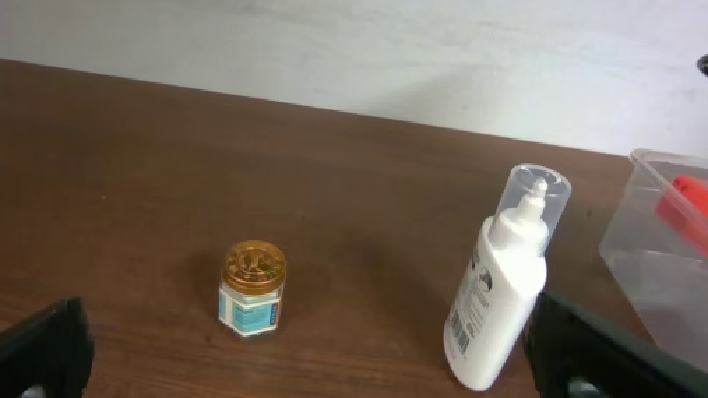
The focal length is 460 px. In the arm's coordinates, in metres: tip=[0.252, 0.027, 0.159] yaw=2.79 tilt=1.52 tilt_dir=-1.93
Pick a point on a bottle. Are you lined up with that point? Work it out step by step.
Bottle: at (503, 281)
Spot straight below the gripper: below the image
Offset right in the image ≈ 0.109 m
Offset up in the image ≈ 0.105 m
Image right, in the arm's axes = (cos(yaw), sin(yaw)) = (cos(2.79), sin(2.79)) = (-0.939, 0.344)
Image up, in the arm's axes = (-sin(yaw), cos(yaw)) = (-0.344, -0.939)
Move = offset right × image right + offset up × image up = 0.109 × (-0.939, 0.344) + 0.105 × (-0.344, -0.939) = (-0.138, -0.061) m
New position = tip + move = (0.252, 0.027) + (-0.138, -0.061) = (0.114, -0.034) m
Distance to move = √((-0.138)² + (-0.061)²) = 0.151 m
Lined up (within 0.02 m)? 0.151 ≥ 0.02, so no
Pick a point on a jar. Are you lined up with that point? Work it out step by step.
Jar: at (254, 264)
Spot straight below the gripper: below the image
Offset right in the image ≈ -0.020 m
Offset up in the image ≈ 0.145 m
Image right, in the arm's axes = (cos(yaw), sin(yaw)) = (cos(2.79), sin(2.79)) = (-0.939, 0.344)
Image up, in the arm's axes = (-sin(yaw), cos(yaw)) = (-0.344, -0.939)
Move = offset right × image right + offset up × image up = -0.020 × (-0.939, 0.344) + 0.145 × (-0.344, -0.939) = (-0.031, -0.143) m
New position = tip + move = (0.252, 0.027) + (-0.031, -0.143) = (0.221, -0.116) m
Distance to move = √((-0.031)² + (-0.143)²) = 0.146 m
Lined up (within 0.02 m)? 0.146 ≥ 0.02, so no
